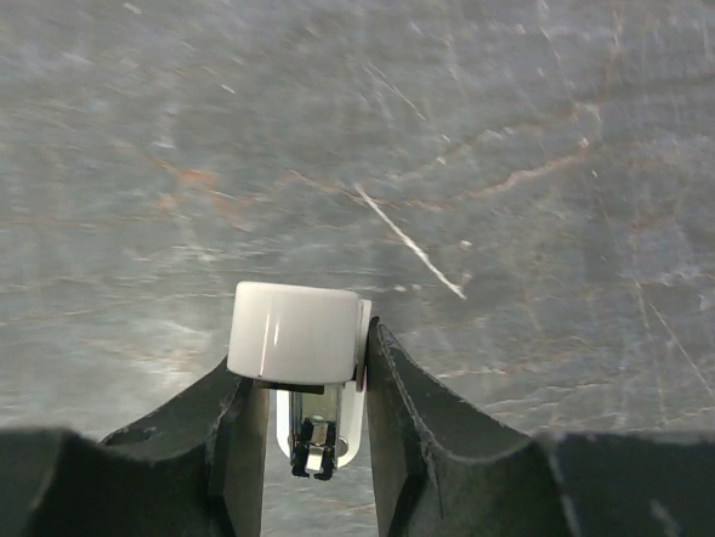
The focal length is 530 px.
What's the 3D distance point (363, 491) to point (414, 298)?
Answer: about 8.7 cm
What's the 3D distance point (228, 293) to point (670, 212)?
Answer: about 19.7 cm
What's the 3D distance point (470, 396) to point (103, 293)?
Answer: about 17.2 cm
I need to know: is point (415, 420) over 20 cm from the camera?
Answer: no
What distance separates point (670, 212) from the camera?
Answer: about 23.5 cm
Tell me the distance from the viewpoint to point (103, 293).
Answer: about 23.5 cm
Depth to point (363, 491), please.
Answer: about 22.8 cm
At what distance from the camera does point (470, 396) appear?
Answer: about 23.0 cm
